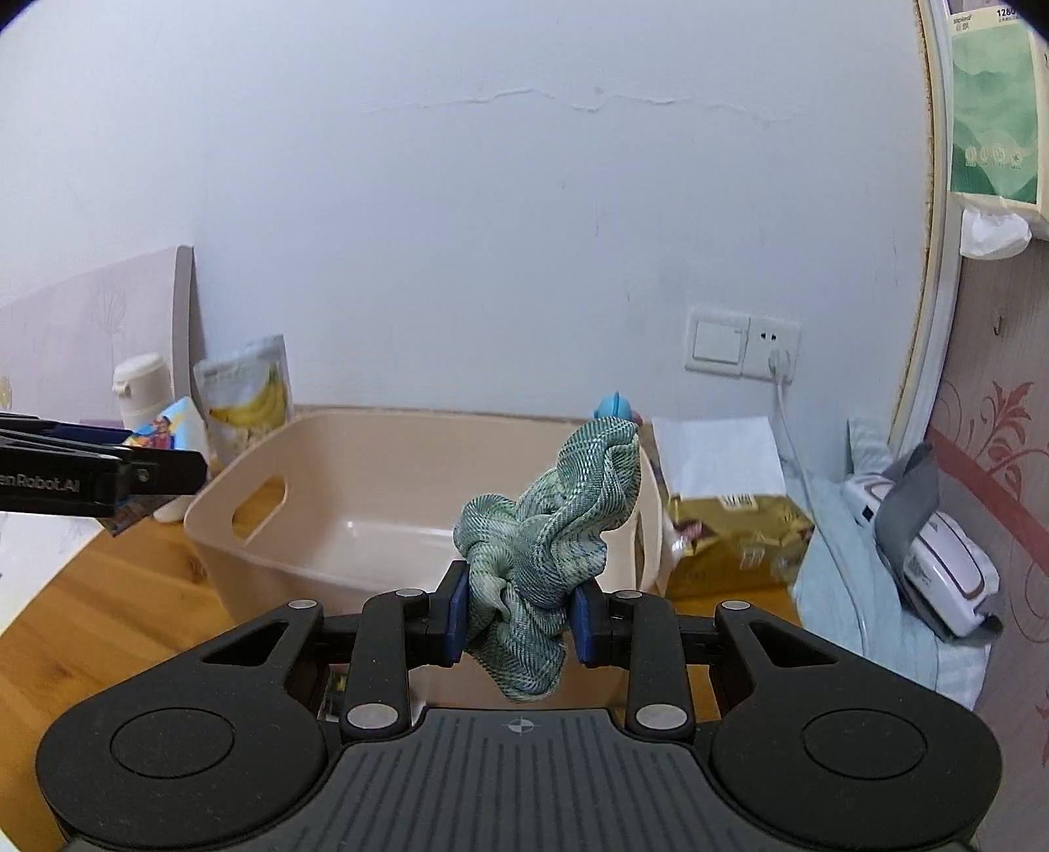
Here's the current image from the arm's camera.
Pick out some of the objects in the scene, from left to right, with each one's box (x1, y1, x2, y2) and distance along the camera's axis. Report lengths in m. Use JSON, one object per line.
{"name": "white plastic bottle", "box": [113, 353, 174, 431], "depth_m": 0.363}
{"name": "beige plastic basket", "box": [185, 410, 665, 707], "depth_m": 0.433}
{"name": "clear banana snack bag", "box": [194, 336, 292, 467], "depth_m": 0.499}
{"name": "blue toy", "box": [593, 393, 634, 421], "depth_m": 0.579}
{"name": "white paper sheet", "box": [652, 417, 786, 499], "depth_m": 0.404}
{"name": "white wall socket", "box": [742, 316, 801, 382], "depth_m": 0.599}
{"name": "light blue cloth", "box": [784, 420, 988, 708], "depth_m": 0.349}

